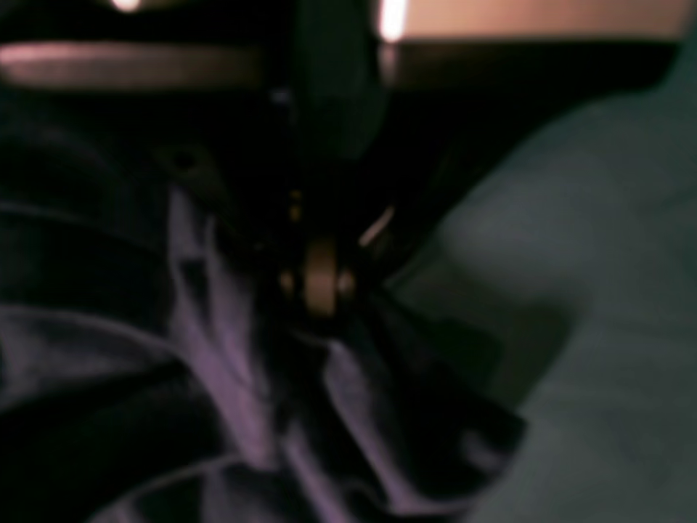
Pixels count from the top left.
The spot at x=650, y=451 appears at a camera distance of 12.0 cm.
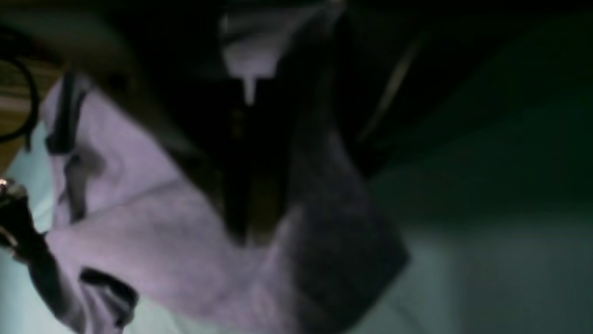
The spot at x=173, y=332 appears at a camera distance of 34.4 cm.
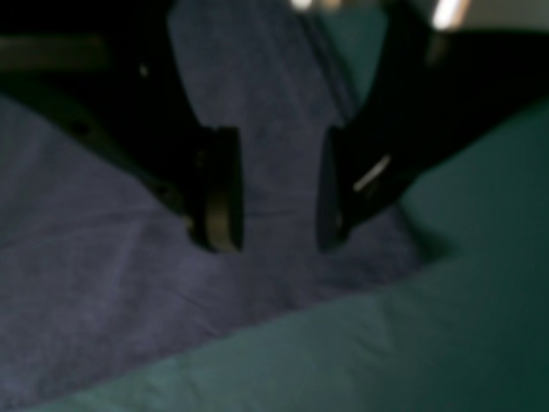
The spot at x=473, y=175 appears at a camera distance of 17.4 cm.
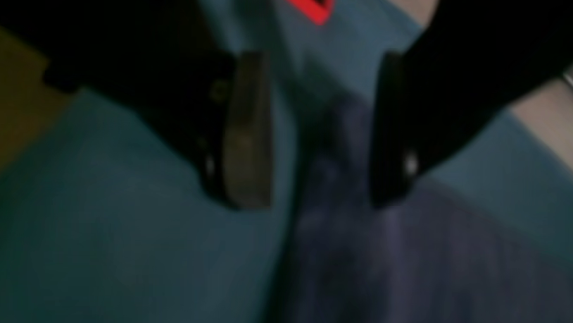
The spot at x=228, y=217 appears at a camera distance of 11.0 cm.
